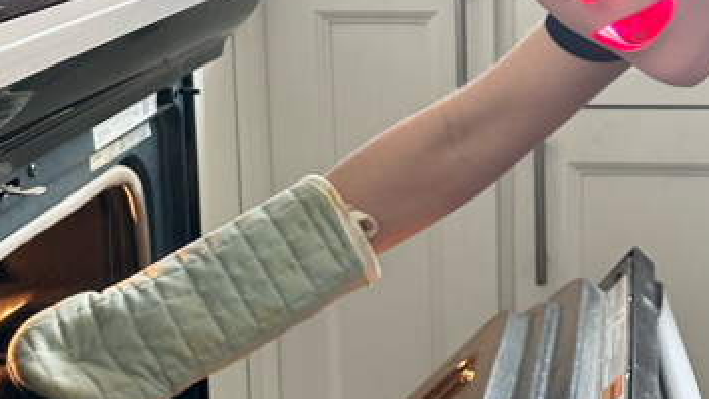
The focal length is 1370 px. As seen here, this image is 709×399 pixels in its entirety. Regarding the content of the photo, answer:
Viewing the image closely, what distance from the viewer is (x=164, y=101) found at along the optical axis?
104 centimetres

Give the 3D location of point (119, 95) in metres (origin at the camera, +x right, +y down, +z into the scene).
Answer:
(-0.15, -0.07, 0.91)

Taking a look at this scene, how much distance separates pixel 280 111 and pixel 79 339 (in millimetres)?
788

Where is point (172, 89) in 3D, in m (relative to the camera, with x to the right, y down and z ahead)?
(-0.14, -0.08, 1.05)

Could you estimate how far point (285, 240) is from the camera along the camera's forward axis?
28.5 inches

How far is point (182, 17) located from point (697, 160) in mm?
669

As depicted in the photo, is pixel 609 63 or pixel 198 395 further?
pixel 198 395

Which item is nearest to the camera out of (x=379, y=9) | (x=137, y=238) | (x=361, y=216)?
(x=361, y=216)

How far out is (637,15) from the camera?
2.11ft

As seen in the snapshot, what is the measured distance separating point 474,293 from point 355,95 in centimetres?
25

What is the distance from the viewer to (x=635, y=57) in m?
0.67

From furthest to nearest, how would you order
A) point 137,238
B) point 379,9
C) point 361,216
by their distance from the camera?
point 379,9 > point 137,238 > point 361,216

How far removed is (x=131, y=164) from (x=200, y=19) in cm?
11

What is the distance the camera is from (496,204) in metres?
1.47

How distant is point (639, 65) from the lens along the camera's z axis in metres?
0.68

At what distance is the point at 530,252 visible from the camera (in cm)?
147

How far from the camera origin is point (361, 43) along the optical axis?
143 centimetres

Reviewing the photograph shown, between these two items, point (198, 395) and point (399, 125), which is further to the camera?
point (198, 395)

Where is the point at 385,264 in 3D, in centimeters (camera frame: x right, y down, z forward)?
(3, 7, 149)

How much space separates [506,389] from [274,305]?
0.18 meters

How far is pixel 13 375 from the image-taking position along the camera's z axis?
695mm

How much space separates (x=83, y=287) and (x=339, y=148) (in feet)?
1.70
